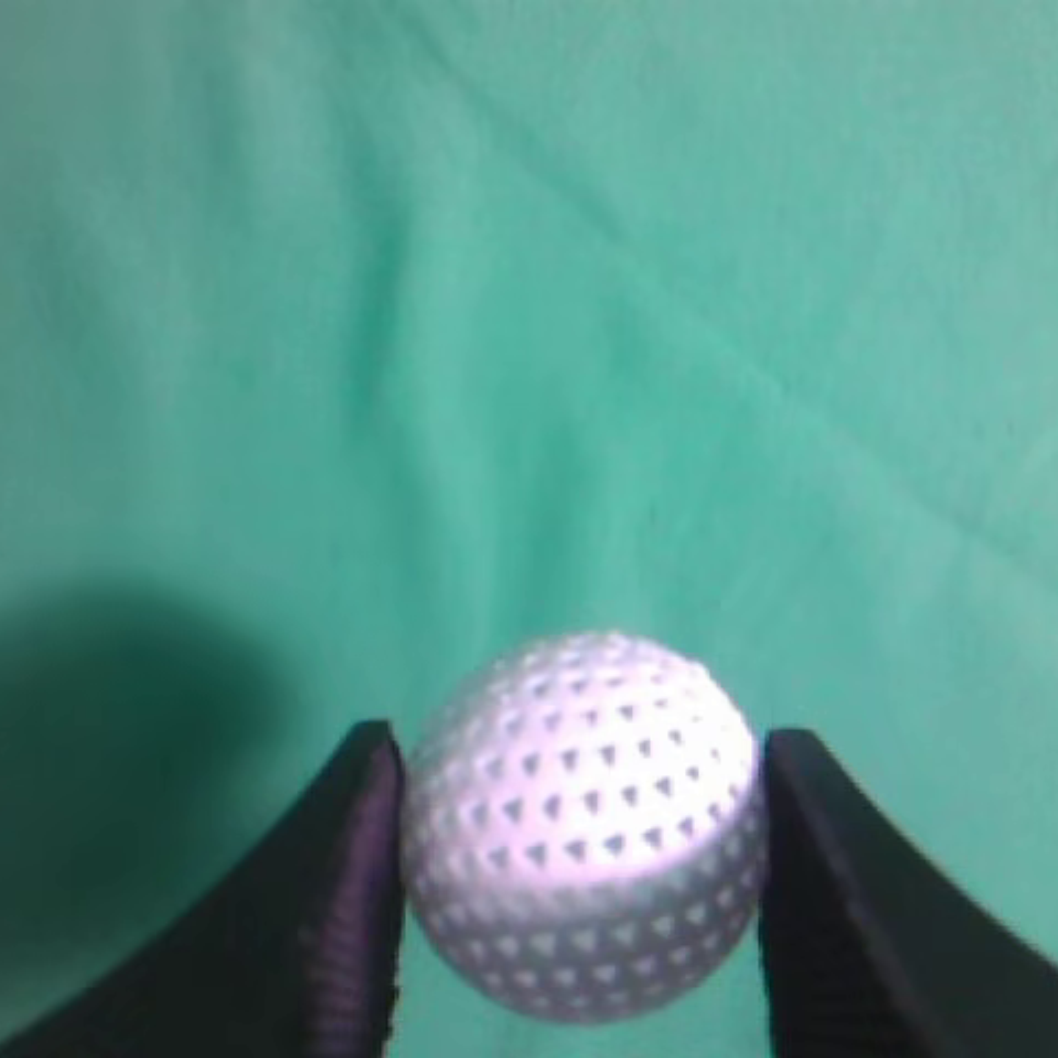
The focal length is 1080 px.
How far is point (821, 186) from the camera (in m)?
0.250
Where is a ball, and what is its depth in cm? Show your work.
Pixel: (587, 805)
Edge pixels: (402, 827), (765, 827)
Size in the image = 765 − 402 = 363 px
Actual size ≈ 3.5 cm
Depth = focal length × actual size ÷ size in the image = 1080 × 3.5 ÷ 363 = 10.4 cm
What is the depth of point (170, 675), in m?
0.264
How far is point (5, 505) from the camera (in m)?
0.272
